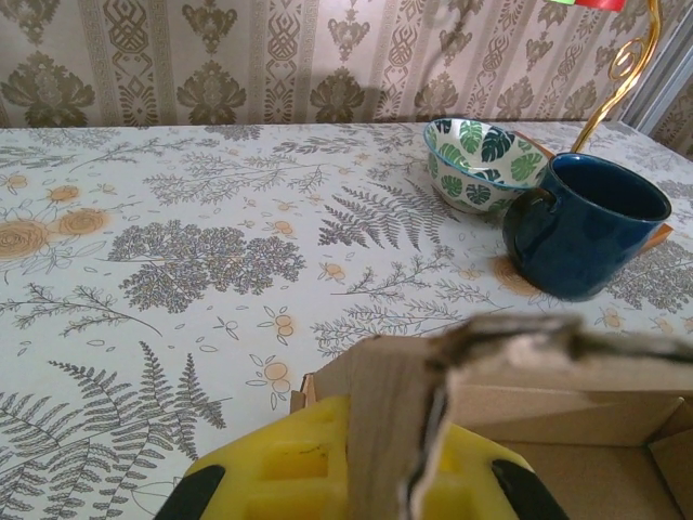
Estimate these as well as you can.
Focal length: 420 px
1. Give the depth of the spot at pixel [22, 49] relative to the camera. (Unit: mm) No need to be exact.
348
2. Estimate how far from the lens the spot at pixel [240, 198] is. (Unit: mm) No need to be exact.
352
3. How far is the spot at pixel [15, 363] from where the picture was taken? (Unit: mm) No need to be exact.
214
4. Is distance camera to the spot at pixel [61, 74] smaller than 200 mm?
no
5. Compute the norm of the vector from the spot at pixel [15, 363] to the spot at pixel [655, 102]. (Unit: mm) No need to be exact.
887
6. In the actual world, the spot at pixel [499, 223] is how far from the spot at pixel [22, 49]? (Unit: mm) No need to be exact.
441
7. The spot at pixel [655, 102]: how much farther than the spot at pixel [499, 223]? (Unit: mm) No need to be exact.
291
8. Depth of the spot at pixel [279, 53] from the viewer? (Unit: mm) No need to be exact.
432
